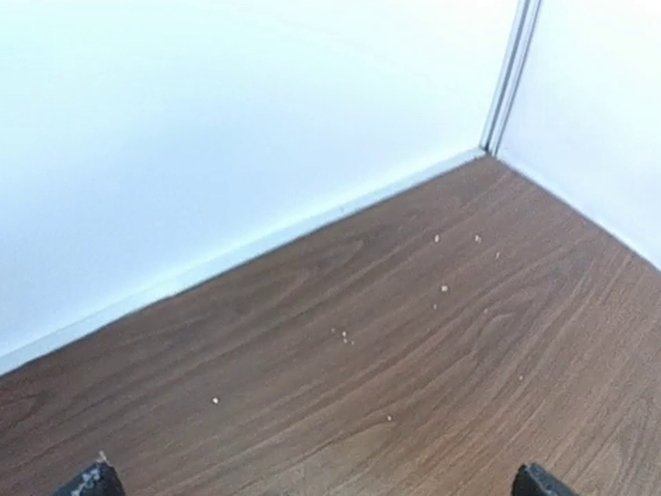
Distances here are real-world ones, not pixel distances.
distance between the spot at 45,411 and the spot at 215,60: 35.4 cm
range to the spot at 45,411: 35.4 cm
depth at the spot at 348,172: 61.0 cm
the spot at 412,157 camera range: 69.5 cm
